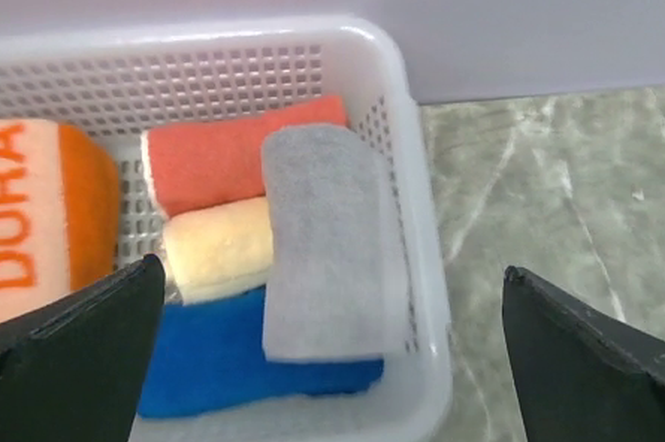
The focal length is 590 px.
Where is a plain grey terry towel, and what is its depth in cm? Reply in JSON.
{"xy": [338, 284], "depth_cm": 33.4}
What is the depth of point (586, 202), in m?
0.468
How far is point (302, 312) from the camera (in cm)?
33.0
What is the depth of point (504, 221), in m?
0.459
